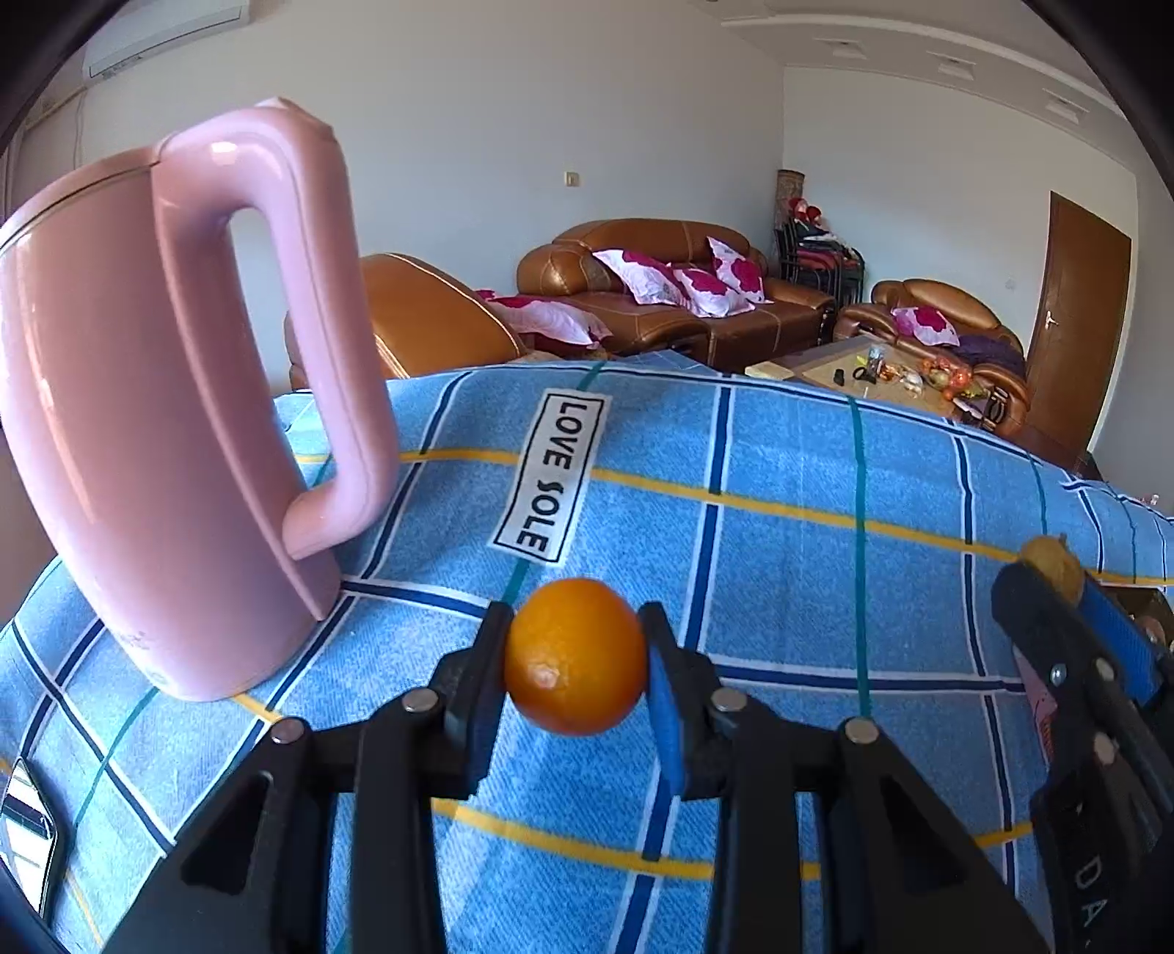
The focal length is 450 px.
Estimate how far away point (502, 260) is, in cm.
211.4
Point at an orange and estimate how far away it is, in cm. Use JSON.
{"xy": [577, 657], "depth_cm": 9.8}
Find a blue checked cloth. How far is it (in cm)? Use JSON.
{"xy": [800, 528], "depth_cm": 19.7}
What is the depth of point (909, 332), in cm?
232.1
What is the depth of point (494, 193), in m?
1.879
